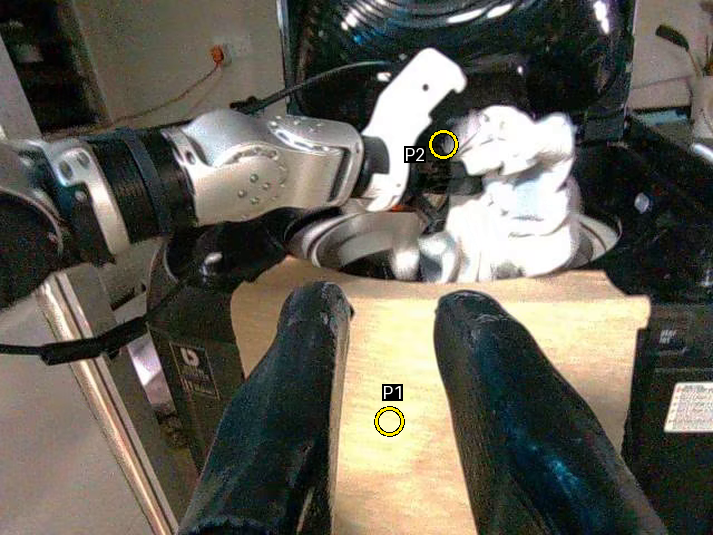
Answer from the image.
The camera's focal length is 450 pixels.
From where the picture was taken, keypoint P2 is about 14.6 inches away.
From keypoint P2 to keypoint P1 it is 9.1 inches.
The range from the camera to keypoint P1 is 14.3 inches.
